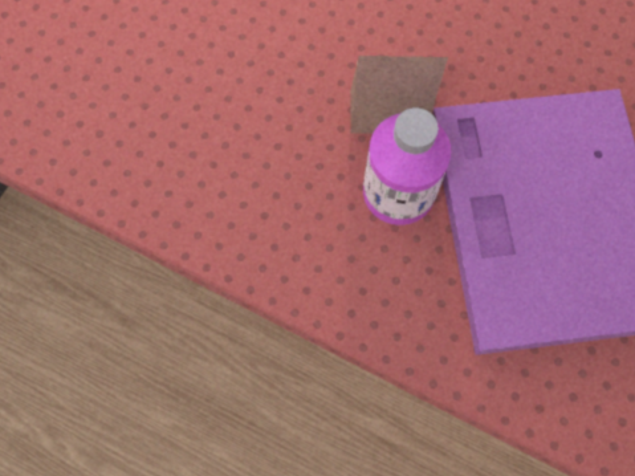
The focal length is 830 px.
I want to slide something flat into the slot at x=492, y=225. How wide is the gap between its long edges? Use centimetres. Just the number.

3

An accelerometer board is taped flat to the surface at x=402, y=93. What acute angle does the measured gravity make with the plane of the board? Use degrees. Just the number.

0

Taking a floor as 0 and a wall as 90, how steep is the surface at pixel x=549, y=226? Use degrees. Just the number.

0

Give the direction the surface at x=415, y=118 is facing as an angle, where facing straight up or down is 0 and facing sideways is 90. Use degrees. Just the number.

0

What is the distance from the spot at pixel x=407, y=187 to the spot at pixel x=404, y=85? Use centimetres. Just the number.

8

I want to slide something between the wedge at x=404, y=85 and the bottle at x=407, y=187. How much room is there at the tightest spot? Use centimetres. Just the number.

2

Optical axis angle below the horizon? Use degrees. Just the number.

72

